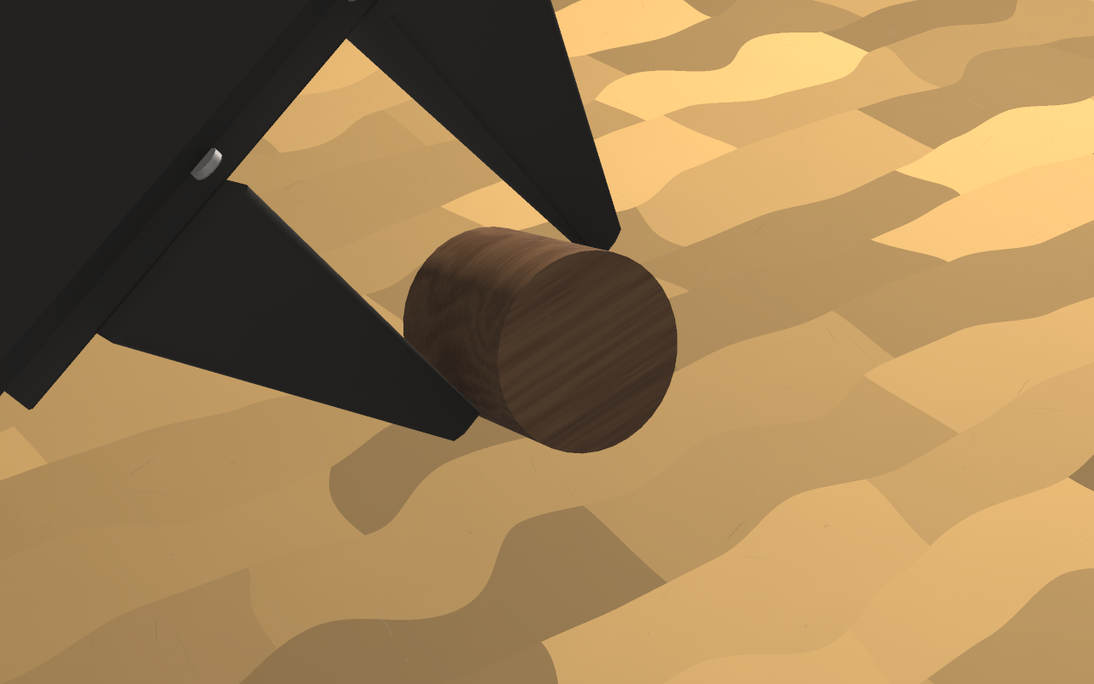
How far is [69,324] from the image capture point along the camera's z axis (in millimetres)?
255

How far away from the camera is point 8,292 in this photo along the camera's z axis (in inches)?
9.53

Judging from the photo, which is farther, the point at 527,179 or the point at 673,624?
the point at 673,624

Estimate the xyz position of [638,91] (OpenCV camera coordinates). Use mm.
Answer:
(60, -164, 1195)

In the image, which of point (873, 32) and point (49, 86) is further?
point (873, 32)

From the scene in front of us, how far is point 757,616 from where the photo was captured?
0.772m

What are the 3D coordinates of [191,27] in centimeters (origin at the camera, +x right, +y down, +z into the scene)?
(-4.9, -4.3, 24.8)

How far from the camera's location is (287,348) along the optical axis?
264 millimetres

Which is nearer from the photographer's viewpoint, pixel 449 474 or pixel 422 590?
pixel 422 590

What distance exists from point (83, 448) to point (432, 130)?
1.208 ft

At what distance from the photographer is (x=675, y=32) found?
4.186 ft

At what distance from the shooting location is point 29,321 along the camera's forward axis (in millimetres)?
244

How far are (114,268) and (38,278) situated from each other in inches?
0.59

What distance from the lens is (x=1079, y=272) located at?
1017 millimetres

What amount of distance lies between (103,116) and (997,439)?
0.701 meters

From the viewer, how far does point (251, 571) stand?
0.788 metres

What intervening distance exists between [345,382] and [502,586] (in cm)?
52.2

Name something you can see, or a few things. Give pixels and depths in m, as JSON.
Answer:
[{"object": "cylinder", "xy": [545, 335], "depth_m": 0.275}]
